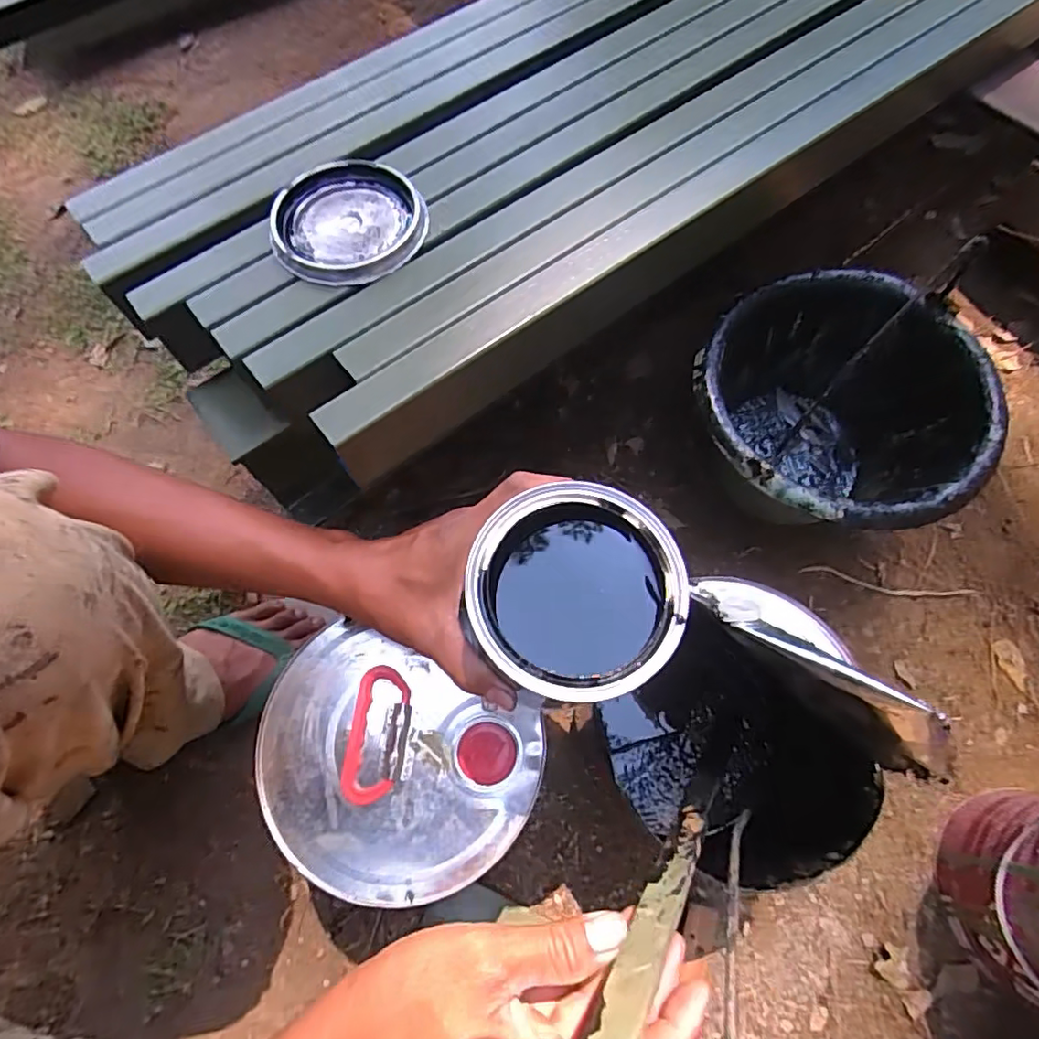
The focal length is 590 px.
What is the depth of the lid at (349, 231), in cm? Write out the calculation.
Opposite edges: (269, 223), (429, 223)
True span ≈ 10.6 cm
Span in pixels = 429 - 269 = 160 px
Distance from the camera = focal length · true span / span in pixels = 590 · 10.6 / 160 = 39.1 cm
